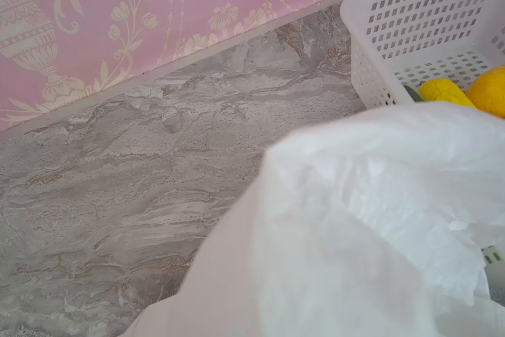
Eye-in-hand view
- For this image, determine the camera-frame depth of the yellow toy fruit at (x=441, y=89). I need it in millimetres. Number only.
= 340
